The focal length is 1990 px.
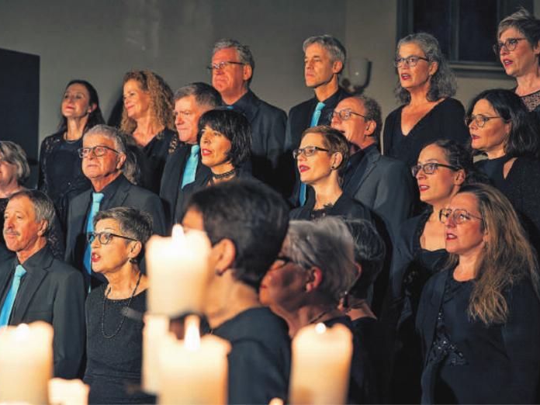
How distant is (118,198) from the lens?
10.1 metres

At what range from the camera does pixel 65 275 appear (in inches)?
364

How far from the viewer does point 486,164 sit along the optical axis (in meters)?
8.87

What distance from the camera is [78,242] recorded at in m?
10.2

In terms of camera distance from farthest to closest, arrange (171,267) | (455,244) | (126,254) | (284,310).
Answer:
1. (126,254)
2. (455,244)
3. (284,310)
4. (171,267)

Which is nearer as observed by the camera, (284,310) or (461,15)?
(284,310)

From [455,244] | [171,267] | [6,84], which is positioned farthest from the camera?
[6,84]

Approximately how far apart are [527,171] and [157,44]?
7.60m

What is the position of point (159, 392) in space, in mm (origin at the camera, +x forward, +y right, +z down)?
(2619, -146, 251)

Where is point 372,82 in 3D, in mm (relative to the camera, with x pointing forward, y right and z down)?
(16593, 851, -1000)

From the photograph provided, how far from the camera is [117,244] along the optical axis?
28.9ft

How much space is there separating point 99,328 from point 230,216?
4.99 meters

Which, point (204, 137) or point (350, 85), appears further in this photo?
point (350, 85)

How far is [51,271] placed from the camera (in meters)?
9.33

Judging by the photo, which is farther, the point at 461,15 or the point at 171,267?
the point at 461,15

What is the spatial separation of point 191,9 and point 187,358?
1346 centimetres

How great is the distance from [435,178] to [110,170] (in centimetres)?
233

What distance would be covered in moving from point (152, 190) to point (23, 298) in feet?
7.75

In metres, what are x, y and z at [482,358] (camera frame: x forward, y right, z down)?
(6.58, 0.70, 0.51)

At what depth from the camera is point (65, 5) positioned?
601 inches

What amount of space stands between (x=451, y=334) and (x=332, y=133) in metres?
2.36

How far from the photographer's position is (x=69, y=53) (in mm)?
15274

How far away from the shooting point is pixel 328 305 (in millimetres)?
5000
